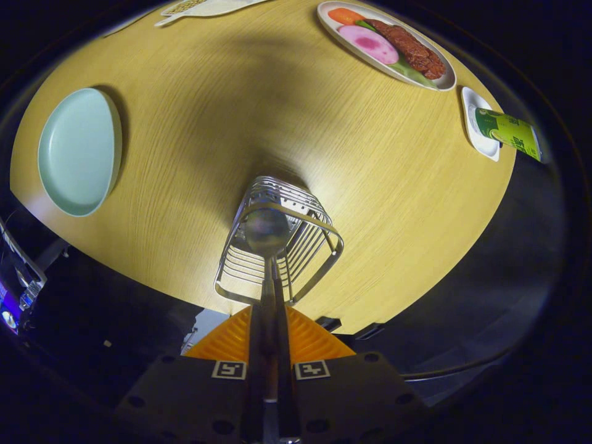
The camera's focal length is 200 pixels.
Question: Where in the image do you see the light yellow wood-grain table, and how far from the camera (in centimeters)?
Answer: (254, 123), 17.4 cm

Question: i need the depth for the spot at (106, 188)
In centimeters, please. Leave out the unit.
Answer: 15.4

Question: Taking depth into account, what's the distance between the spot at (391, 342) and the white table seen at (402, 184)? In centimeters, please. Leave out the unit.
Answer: Not in this picture.

